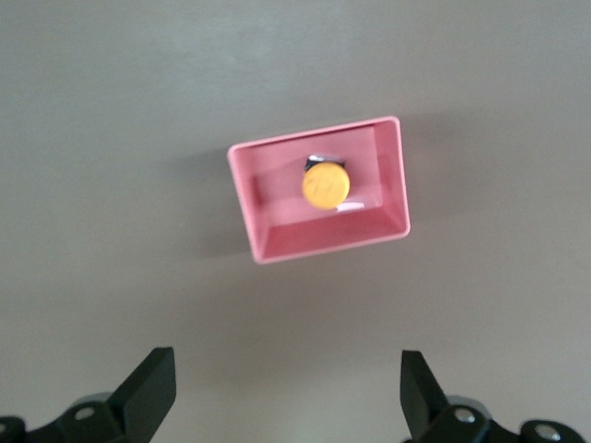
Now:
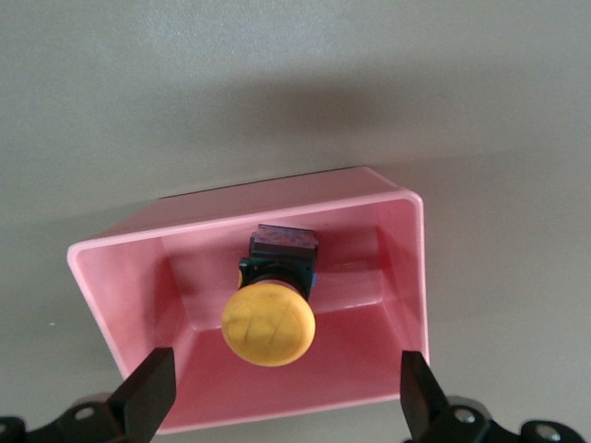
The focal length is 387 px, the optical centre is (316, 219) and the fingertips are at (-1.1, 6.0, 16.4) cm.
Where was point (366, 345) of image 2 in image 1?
[374, 221]
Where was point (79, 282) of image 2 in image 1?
[232, 169]
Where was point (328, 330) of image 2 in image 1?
[351, 217]
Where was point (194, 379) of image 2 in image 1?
[276, 241]
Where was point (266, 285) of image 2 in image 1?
[325, 162]
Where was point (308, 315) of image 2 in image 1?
[346, 177]
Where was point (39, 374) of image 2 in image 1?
[172, 260]
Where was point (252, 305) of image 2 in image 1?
[318, 172]
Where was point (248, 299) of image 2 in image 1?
[316, 169]
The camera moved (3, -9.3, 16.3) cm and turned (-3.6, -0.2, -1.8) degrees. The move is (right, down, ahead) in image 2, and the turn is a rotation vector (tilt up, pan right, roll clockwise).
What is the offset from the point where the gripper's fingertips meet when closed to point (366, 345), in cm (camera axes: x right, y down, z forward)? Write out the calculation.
Match in image 1: (374, 221)
Lens distortion: small
Without the rotation = (374, 221) rotated by (3.6, 0.2, 1.8) degrees = (376, 199)
Disparity in y = 199 - 345 = -146 px
Pixels from centre = 199 - 219 = -20 px
Depth = (focal length * move down - pixels from centre * move ahead) / disparity = (387 * (-9.3) - (-20) * 16.3) / (-146) = (-3599.1 - (-326)) / (-146) = -3273.1 / (-146) = 22.4 cm
Right of the camera = (x - centre x) * depth / focal length = (366 - 316) * 22.4 / 387 = 2.9 cm
Down from the camera = (y - centre y) * depth / focal length = (345 - 219) * 22.4 / 387 = 7.3 cm
From the fingertips = (right, down, depth) - fingertips = (2.9, 7.3, 22.4) - (-1.1, 6.0, 16.4) = (4.0, 1.3, 6.0) cm
Between the fingers? no
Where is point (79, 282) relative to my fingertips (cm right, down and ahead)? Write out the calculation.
Match in image 1: (232, 169)
Lens distortion: small
Without the rotation = (232, 169) rotated by (3.6, 0.2, 1.8) degrees = (235, 141)
Disparity in x = 235 - 79 = 156 px
Pixels from centre = 235 - 316 = -81 px
Depth = (focal length * move right - pixels from centre * move ahead) / disparity = (387 * 3 - (-81) * 16.3) / 156 = (1161 - (-1320.3)) / 156 = 2481.3 / 156 = 15.9 cm
Right of the camera: about -9.9 cm
Down from the camera: about 2.6 cm
From the fingertips = (right, down, depth) - fingertips = (-9.9, 2.6, 15.9) - (-1.1, 6.0, 16.4) = (-8.8, -3.4, -0.5) cm
Between the fingers? no
